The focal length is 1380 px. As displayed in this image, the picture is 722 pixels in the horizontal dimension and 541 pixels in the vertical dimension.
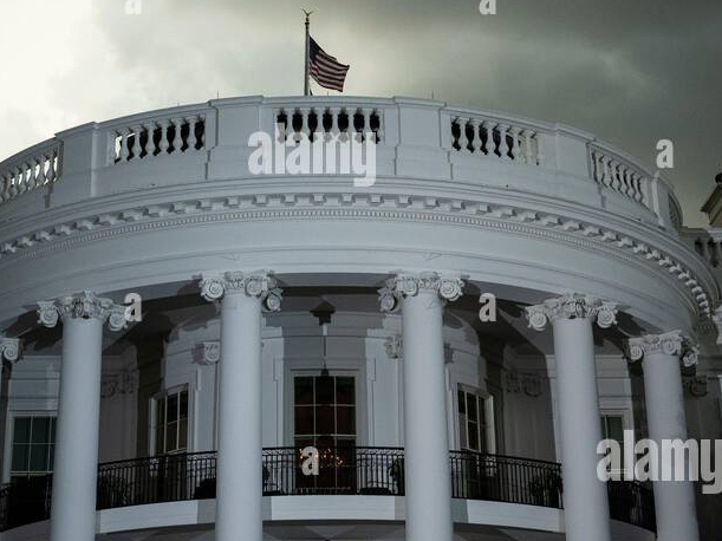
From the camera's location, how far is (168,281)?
20.1m

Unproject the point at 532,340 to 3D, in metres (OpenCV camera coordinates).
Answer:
(3.05, 1.25, 24.76)

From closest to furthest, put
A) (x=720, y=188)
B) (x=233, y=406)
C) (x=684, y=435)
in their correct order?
1. (x=233, y=406)
2. (x=684, y=435)
3. (x=720, y=188)

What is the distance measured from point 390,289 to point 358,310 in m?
3.36

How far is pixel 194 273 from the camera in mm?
19948

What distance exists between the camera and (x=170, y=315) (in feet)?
77.3

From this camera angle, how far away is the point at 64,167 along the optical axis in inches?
839

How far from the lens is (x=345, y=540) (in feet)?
74.4

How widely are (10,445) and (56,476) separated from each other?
546cm

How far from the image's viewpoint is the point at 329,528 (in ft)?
73.0

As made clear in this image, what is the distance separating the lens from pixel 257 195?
774 inches

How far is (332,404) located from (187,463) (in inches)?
101

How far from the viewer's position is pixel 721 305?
2604cm

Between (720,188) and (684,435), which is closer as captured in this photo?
(684,435)

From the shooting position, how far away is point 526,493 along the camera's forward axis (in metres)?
23.9

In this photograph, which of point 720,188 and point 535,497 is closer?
point 535,497

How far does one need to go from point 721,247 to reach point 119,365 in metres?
11.6

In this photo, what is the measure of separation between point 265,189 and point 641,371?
31.7 ft

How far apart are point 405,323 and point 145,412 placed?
639 cm

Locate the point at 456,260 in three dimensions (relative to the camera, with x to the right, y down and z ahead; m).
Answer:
(1.39, -0.15, 20.18)

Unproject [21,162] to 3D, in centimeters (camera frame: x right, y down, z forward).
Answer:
(-552, -176, 2220)

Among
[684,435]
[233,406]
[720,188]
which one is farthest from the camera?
[720,188]
